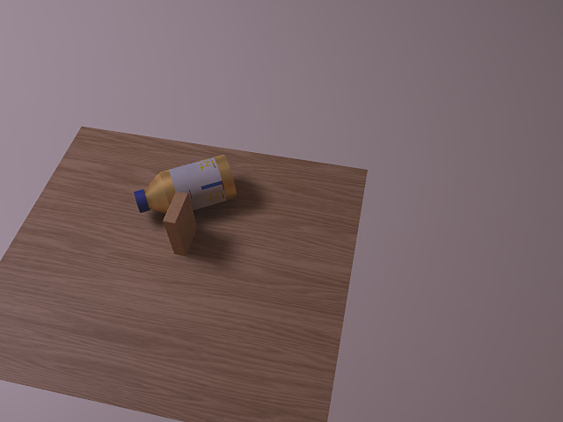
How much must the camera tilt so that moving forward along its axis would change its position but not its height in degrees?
54
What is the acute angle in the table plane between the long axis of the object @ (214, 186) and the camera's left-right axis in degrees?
20
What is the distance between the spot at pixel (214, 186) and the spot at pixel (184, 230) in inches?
2.9
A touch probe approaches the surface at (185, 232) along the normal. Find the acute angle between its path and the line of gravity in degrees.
90
